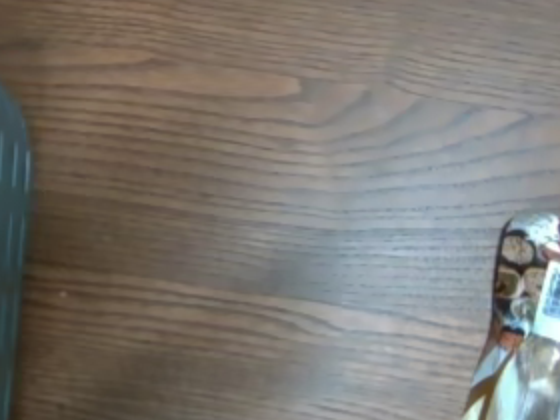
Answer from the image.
Q: Roughly how far is the spot at pixel (209, 259) from the spot at pixel (495, 207) in the actual scene? No need to be exact.
A: Approximately 16 cm.
Q: The spot at pixel (209, 259) is how far from the camera? No need to be exact.
A: Approximately 36 cm.
Q: please estimate depth for the spot at pixel (483, 397)
No need to be exact.
A: Approximately 35 cm.
Q: If I'm looking through this camera, how far away is the spot at pixel (87, 245)? No need to be exact.
A: Approximately 36 cm.
Q: Does the spot at pixel (495, 207) lie beyond 90 cm of the camera? Yes or no?
A: No.
